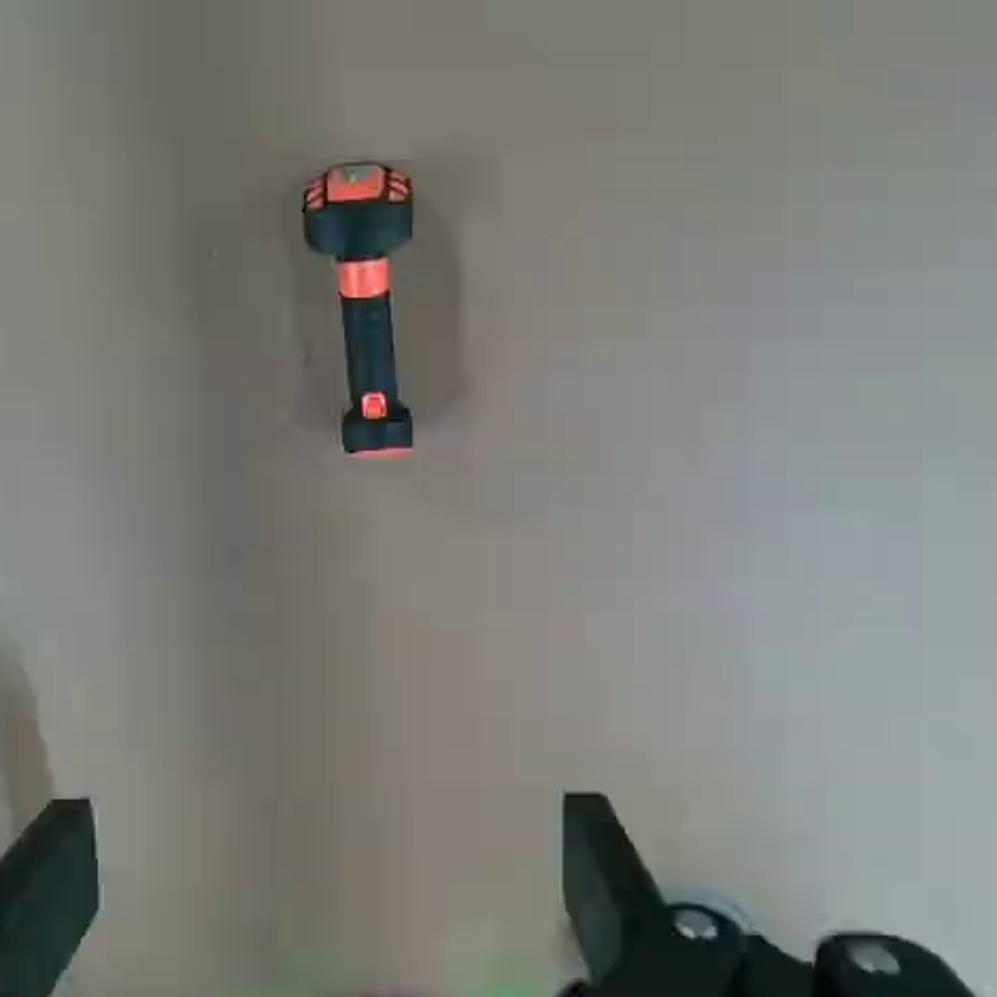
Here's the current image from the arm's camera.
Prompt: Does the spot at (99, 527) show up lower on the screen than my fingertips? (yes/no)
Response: No.

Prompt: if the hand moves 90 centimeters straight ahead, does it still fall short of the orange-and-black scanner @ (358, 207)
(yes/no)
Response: No.

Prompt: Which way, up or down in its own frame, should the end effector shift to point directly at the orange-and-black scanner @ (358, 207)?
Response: Up.

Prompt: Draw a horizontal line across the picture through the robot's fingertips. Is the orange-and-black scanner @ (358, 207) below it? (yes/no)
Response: No.

